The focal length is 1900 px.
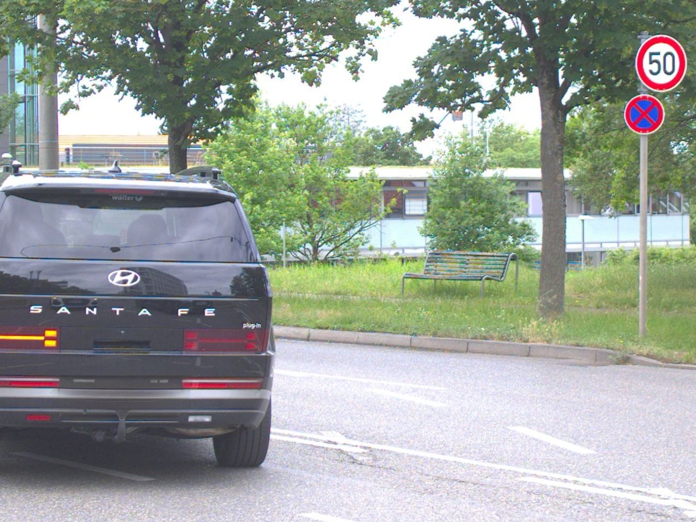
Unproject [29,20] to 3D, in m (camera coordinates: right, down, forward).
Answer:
(-4.40, -3.30, 26.20)

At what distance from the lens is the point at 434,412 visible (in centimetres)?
1486

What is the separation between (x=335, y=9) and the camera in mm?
26720

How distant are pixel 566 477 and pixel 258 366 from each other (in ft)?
7.78

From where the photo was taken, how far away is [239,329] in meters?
9.61

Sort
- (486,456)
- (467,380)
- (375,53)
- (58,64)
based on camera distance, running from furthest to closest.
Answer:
(58,64), (375,53), (467,380), (486,456)

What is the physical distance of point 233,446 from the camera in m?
9.81

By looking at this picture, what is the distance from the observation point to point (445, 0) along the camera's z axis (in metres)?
23.9

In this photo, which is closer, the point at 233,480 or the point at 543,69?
the point at 233,480

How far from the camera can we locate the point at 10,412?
9433 mm

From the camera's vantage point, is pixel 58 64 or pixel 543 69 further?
pixel 58 64

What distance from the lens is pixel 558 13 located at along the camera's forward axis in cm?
2210

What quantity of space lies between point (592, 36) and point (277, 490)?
1275cm

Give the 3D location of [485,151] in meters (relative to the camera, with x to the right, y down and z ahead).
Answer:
(5.22, -4.14, 72.09)

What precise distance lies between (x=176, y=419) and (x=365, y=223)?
65.1 meters

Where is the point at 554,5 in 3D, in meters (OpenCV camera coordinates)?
(2.41, -2.97, 22.26)

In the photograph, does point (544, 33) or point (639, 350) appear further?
point (544, 33)

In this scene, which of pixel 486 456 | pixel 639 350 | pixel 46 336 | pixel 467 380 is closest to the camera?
pixel 46 336

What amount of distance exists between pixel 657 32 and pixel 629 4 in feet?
7.64

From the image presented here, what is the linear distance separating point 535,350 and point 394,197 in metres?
54.7

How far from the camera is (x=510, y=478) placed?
1110cm

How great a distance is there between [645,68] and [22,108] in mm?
47712

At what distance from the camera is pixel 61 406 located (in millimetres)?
9425
